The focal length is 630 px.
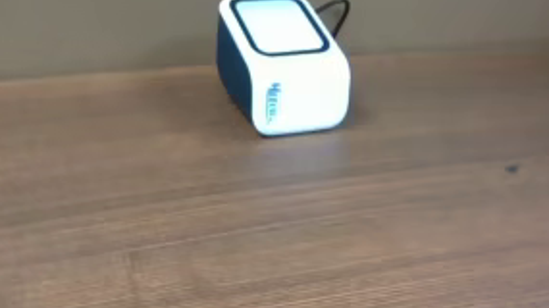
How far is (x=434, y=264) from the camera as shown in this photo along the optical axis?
1.342ft

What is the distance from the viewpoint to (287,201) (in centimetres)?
45.0

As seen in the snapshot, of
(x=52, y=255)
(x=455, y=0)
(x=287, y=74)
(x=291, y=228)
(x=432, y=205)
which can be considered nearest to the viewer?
(x=52, y=255)

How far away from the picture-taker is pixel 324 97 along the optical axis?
529 mm

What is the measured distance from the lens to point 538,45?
31.13 inches

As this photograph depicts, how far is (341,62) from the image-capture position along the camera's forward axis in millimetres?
526

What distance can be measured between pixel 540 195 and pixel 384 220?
13.0 cm

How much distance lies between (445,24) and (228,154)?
0.375 m

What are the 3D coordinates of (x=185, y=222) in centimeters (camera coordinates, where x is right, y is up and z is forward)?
(-6.0, -4.5, 41.3)

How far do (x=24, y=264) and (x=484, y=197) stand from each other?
0.325 metres

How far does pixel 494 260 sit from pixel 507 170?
0.121 meters

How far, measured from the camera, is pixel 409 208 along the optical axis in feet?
1.505

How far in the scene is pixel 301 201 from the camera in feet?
1.483

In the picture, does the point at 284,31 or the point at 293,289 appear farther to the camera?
the point at 284,31

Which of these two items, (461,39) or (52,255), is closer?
(52,255)

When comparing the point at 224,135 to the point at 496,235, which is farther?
the point at 224,135

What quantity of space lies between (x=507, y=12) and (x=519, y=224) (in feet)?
1.299

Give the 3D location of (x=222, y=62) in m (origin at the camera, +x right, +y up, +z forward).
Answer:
(-0.048, 0.083, 0.565)

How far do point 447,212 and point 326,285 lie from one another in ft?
0.410

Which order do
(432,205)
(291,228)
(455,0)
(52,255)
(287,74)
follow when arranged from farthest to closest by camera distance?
(455,0)
(287,74)
(432,205)
(291,228)
(52,255)

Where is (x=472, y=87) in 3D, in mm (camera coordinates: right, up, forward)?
(193, 67, 661)

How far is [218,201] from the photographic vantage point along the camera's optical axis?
1.443ft

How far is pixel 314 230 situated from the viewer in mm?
425
